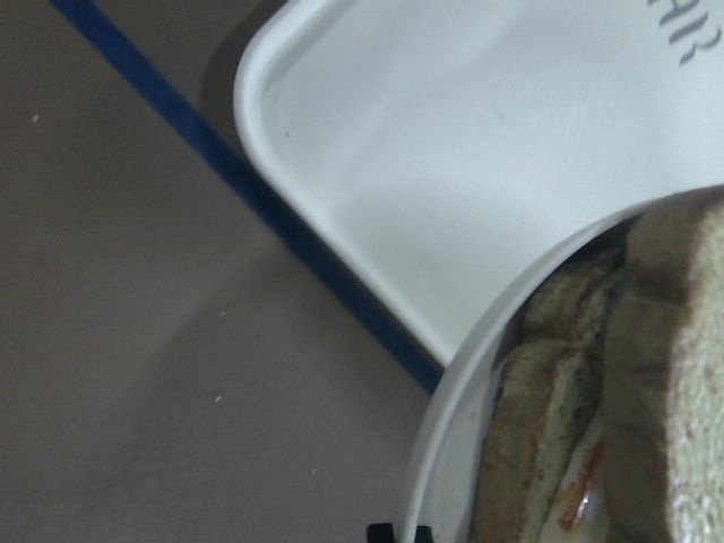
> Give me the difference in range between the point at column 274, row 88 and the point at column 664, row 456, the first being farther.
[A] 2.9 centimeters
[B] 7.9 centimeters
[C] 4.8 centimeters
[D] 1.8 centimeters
[B]
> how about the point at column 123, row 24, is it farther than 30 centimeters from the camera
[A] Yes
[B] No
[B]
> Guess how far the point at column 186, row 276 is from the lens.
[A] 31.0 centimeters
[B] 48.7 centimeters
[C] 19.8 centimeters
[C]
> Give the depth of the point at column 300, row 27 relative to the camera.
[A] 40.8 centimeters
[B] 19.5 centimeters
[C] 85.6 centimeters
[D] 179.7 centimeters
[B]
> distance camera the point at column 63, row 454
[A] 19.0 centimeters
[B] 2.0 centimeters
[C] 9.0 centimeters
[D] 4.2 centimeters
[A]
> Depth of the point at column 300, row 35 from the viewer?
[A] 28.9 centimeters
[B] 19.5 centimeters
[B]
